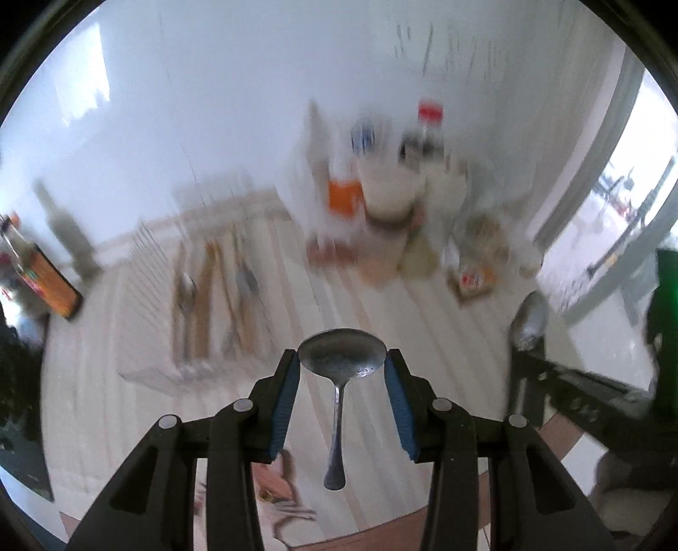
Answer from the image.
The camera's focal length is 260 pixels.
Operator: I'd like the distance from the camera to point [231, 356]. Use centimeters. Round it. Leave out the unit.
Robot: 29
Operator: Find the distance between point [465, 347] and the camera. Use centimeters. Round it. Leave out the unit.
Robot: 31
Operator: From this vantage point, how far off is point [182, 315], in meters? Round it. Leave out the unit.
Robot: 0.31
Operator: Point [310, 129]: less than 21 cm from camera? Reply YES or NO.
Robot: NO
